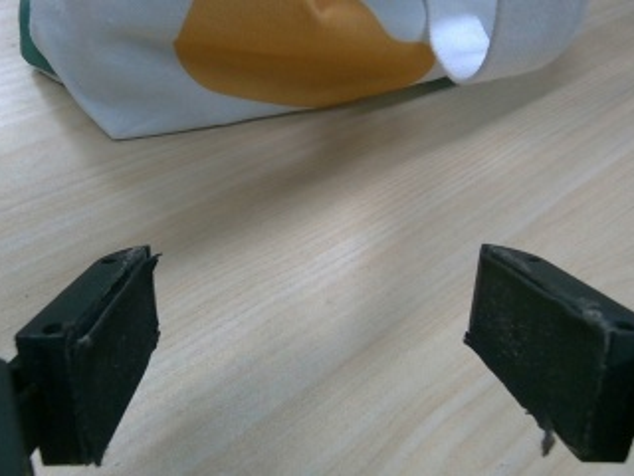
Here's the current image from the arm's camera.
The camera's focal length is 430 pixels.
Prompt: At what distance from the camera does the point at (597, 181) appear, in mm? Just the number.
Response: 223

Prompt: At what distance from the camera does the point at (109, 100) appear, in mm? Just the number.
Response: 160

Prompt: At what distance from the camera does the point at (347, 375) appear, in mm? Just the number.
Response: 138

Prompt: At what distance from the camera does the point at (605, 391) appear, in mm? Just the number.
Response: 68

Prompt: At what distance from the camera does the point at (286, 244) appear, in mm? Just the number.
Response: 164

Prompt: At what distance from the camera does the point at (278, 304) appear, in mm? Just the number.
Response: 148

